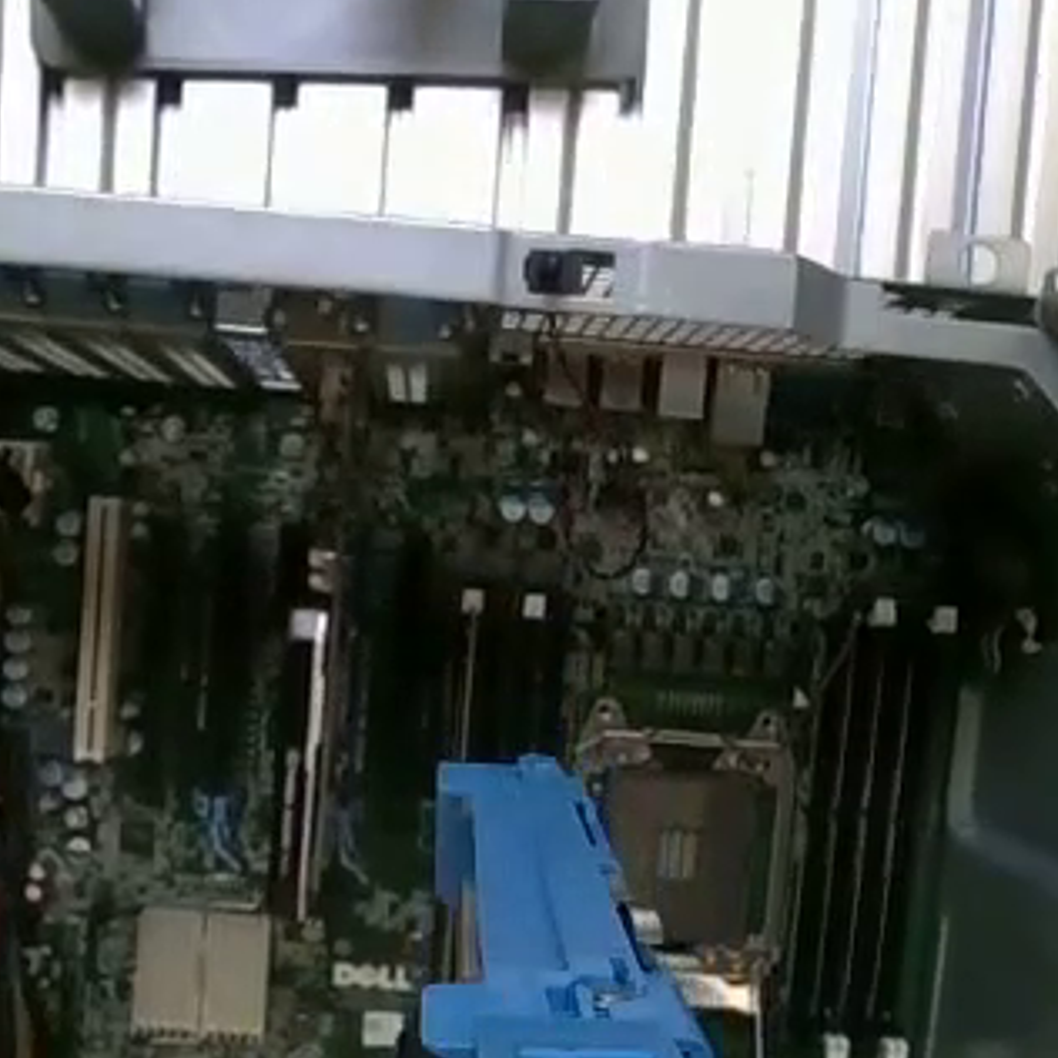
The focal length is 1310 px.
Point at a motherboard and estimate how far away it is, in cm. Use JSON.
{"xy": [339, 587], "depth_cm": 37.3}
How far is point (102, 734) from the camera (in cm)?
42.5
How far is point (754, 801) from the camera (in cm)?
44.6
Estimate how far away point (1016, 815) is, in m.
0.407
